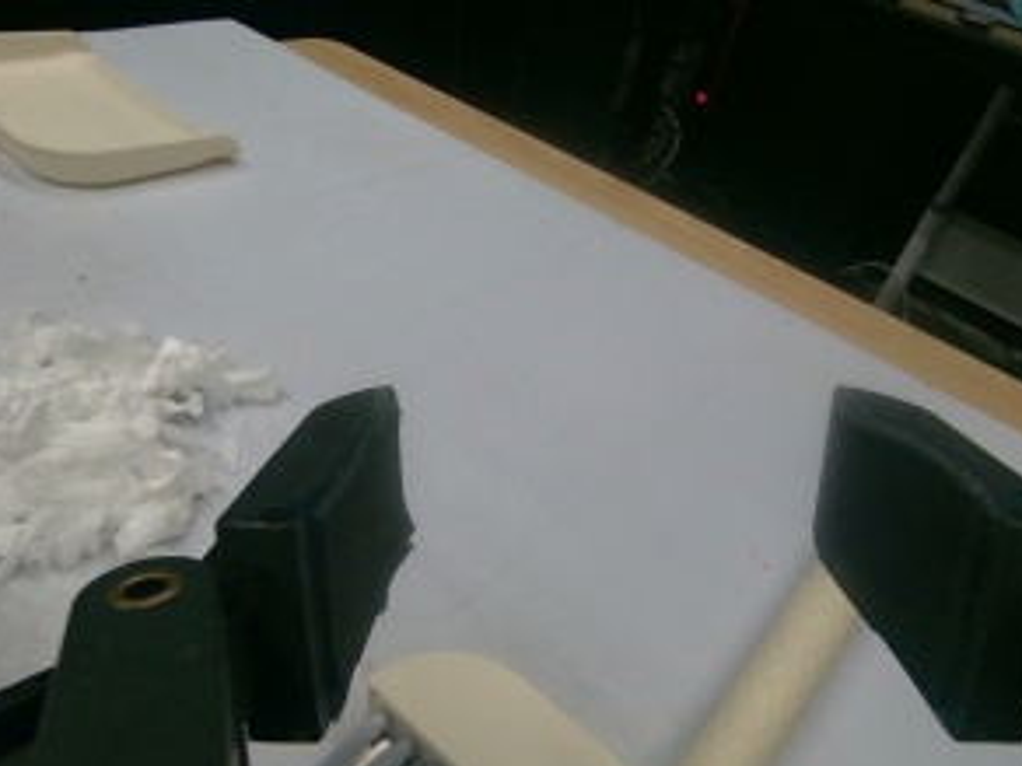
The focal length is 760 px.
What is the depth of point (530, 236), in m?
0.43
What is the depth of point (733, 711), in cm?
23.1
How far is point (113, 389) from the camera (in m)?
0.26
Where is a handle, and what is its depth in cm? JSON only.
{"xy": [750, 725], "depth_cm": 22.9}
